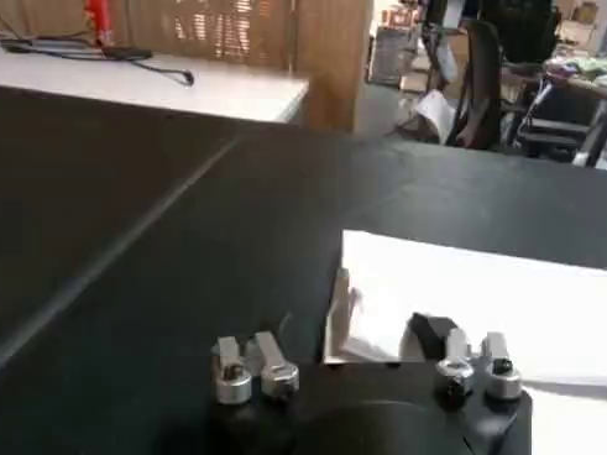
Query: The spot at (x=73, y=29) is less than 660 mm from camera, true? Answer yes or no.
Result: no
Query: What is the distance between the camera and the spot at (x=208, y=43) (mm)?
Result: It's roughly 1277 mm from the lens.
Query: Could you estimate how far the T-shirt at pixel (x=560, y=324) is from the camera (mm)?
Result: 245 mm.
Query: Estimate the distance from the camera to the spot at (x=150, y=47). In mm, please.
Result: It's 1319 mm away.
